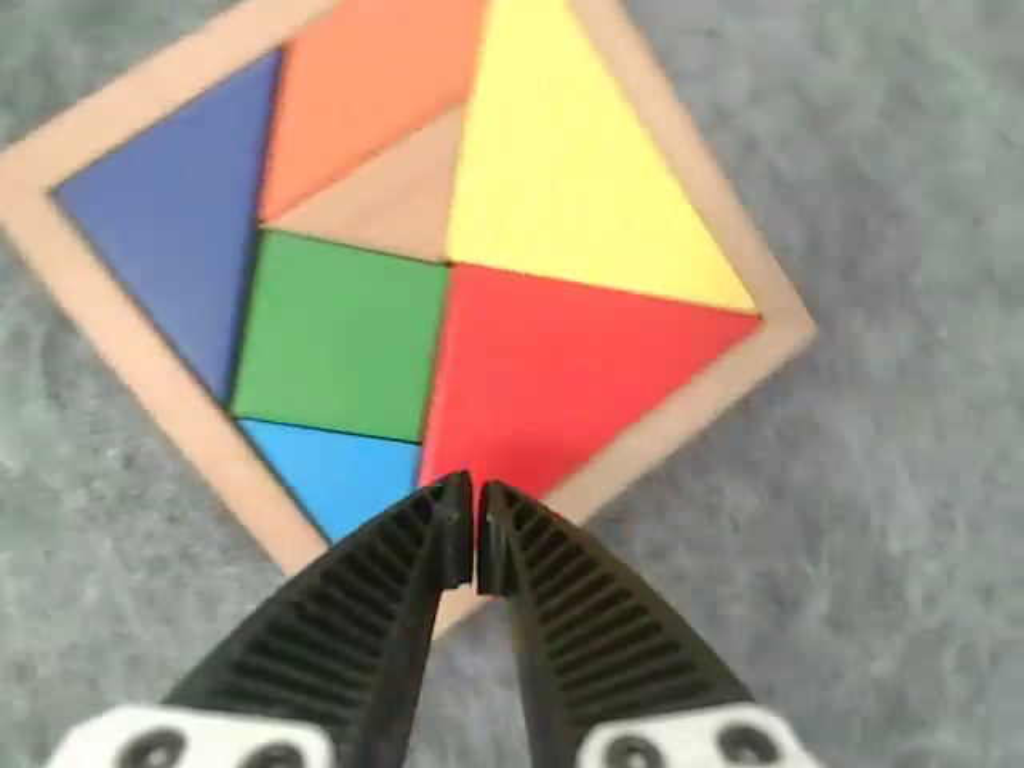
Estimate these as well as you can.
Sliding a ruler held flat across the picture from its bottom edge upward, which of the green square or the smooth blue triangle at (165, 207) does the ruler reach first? the green square
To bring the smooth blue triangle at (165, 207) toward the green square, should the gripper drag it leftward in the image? no
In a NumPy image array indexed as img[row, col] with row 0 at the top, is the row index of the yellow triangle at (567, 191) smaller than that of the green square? yes
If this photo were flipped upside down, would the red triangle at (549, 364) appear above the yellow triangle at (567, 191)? yes
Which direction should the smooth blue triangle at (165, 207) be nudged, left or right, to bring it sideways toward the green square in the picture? right
